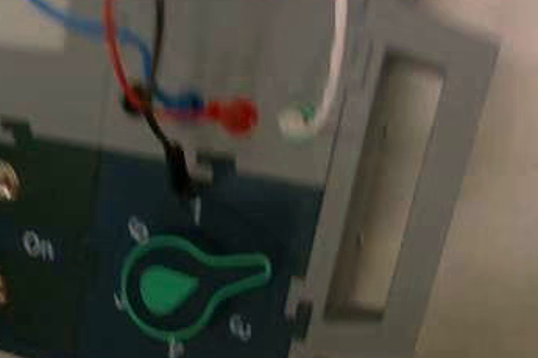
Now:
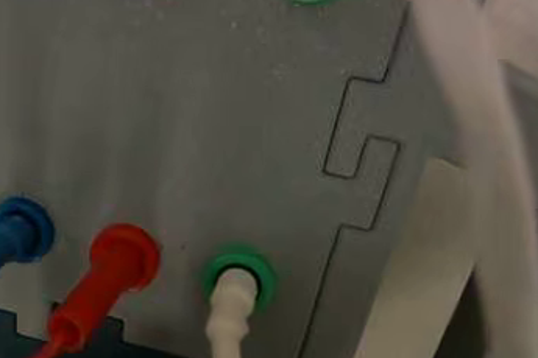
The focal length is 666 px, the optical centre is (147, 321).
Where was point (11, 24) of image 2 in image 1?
[195, 6]
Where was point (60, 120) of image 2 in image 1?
[212, 49]
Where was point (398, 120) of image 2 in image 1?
[370, 33]
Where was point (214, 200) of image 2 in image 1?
[285, 83]
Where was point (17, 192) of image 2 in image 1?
[187, 89]
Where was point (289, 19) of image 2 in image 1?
out of view
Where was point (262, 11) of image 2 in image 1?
out of view
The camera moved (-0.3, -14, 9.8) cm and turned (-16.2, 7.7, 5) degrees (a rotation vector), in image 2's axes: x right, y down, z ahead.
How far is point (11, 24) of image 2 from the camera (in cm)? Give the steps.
In image 1: (195, 6)
Lens distortion: small
Without the rotation = (195, 6) rotated by (16.2, -7.7, -5) degrees = (63, -269)
Disparity in y = -269 - 24 = -293 px
Pixels from centre = -269 - 321 = -590 px
Depth = (focal length * move down - pixels from centre * move ahead) / disparity = (666 * (-14) - (-590) * 9.8) / (-293) = (-9324 - (-5782)) / (-293) = -3542 / (-293) = 12.1 cm
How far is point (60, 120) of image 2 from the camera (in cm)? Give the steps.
In image 1: (212, 49)
Lens distortion: small
Without the rotation = (212, 49) rotated by (16.2, -7.7, -5) degrees = (88, -208)
Disparity in y = -208 - 120 = -328 px
Pixels from centre = -208 - 321 = -529 px
Depth = (focal length * move down - pixels from centre * move ahead) / disparity = (666 * (-14) - (-529) * 9.8) / (-328) = (-9324 - (-5184.2)) / (-328) = -4139.8 / (-328) = 12.6 cm
